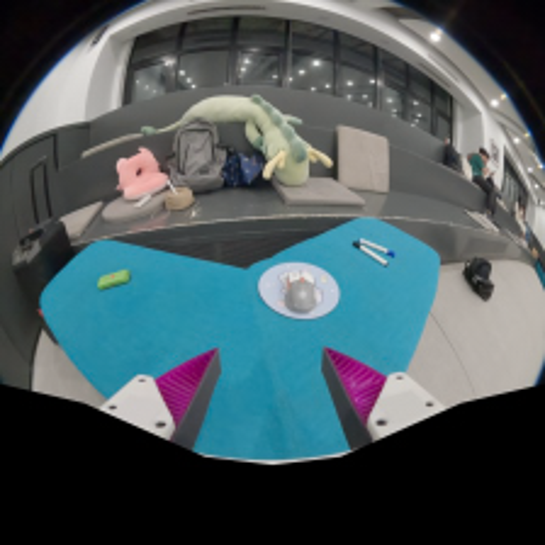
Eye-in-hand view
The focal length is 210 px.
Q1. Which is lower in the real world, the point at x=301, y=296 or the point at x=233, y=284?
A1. The point at x=233, y=284.

